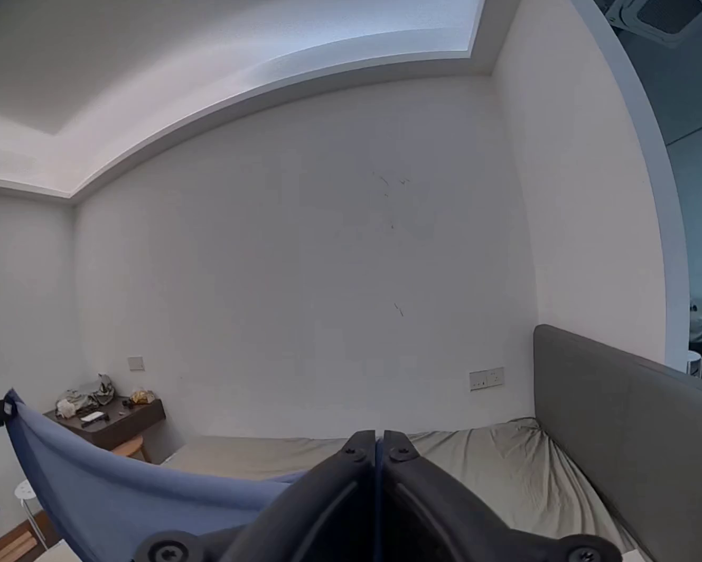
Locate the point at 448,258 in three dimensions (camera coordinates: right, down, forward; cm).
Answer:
(45.4, -10.9, 135.2)

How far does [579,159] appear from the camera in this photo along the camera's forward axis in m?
0.755

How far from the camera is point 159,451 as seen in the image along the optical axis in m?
1.706

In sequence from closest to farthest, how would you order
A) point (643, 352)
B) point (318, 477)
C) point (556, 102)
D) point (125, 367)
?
point (318, 477) < point (643, 352) < point (556, 102) < point (125, 367)

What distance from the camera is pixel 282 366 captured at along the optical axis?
4.927ft

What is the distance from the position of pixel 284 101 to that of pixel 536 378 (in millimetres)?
1962

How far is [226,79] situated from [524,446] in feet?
8.313

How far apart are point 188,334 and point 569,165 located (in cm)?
203.7

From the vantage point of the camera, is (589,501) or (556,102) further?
(556,102)

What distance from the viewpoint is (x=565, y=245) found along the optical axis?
37.26 inches

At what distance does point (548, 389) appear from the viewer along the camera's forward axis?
1.067m

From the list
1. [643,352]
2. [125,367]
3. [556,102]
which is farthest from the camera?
[125,367]

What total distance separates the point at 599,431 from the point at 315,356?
1273mm

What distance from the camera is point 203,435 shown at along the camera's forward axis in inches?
63.48

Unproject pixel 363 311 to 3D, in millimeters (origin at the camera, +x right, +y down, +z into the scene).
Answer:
(60, 146, 1426)

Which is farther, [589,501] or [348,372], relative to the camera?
[348,372]

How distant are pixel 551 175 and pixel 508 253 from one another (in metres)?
0.443

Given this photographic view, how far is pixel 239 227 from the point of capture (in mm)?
1552

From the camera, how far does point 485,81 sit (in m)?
1.311

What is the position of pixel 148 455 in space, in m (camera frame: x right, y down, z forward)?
(-1.255, 0.993, 1.335)

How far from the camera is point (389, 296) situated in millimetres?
1404

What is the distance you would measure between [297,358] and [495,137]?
1516 millimetres

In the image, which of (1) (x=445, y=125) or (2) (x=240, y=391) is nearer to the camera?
(1) (x=445, y=125)
